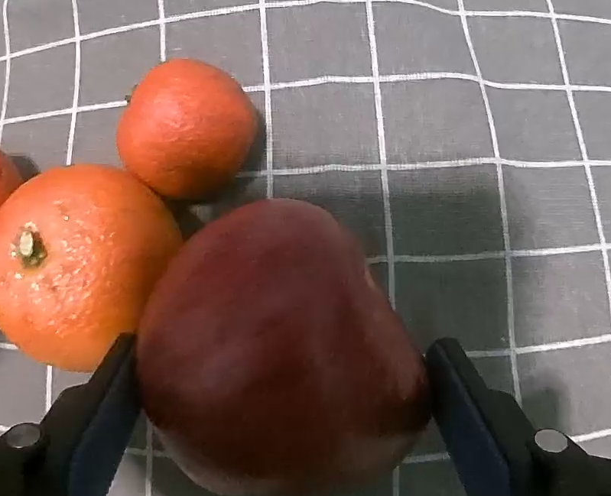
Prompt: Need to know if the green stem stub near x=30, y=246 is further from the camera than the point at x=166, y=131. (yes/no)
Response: No

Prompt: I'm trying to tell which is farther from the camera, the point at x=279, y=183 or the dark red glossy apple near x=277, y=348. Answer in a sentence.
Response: The farther one is the point at x=279, y=183.

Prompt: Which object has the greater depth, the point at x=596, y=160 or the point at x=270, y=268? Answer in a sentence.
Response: The point at x=596, y=160, it's more distant.

